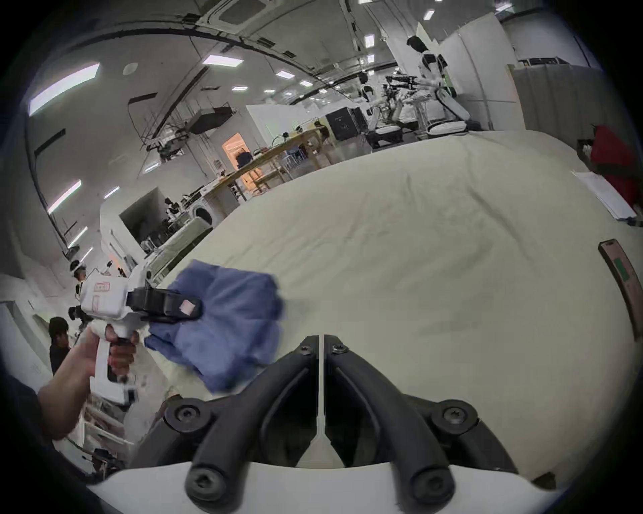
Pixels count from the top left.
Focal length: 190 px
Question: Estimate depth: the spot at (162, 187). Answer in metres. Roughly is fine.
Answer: About 5.14 m.

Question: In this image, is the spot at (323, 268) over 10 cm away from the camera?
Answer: Yes.

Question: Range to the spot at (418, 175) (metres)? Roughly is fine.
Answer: About 0.44 m.

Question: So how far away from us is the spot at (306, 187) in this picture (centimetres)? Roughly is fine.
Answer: About 82 cm.

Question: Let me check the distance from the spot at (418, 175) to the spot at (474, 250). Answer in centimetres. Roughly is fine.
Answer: About 33 cm.

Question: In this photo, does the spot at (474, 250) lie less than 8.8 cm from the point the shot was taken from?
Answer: No.

